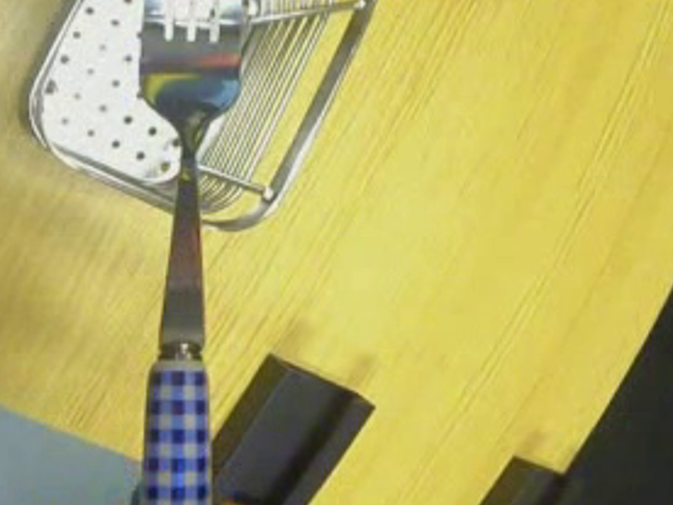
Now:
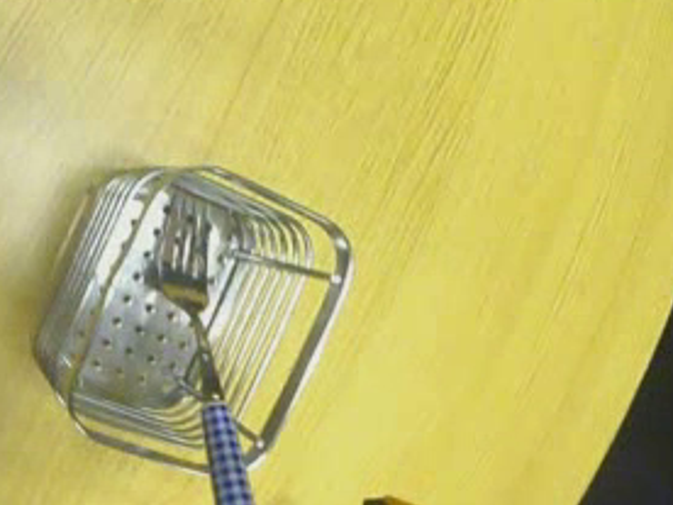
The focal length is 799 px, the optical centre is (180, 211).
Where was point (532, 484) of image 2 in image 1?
[574, 350]
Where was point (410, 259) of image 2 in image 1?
[446, 58]
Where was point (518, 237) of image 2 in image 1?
[561, 55]
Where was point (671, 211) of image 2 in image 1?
out of view
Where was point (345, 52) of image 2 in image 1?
out of view
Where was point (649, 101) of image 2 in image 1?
out of view
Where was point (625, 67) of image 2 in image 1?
out of view
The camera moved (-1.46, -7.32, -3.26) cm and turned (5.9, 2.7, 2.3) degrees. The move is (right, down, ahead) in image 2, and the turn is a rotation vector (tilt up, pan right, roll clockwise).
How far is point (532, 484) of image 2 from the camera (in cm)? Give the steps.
Match in image 1: (574, 350)
Lens distortion: too large to triangulate
Estimated depth ≈ 41.6 cm
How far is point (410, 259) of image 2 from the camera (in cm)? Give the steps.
Match in image 1: (446, 58)
Lens distortion: too large to triangulate
Estimated depth ≈ 38.0 cm
